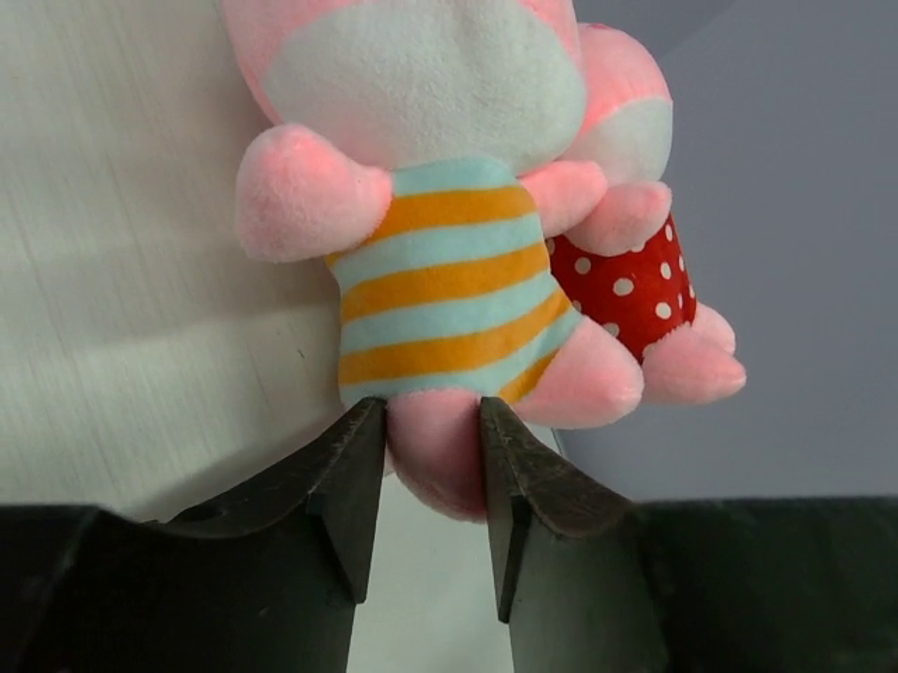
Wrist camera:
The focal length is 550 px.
> How far forward along the approach axis does the polka-dot toy sit relative to the gripper's fingertips (m)? Round it.
0.08 m.
> Which direction and how far sideways to align the fingertips with the polka-dot toy (m)? Round it.
0.08 m right.
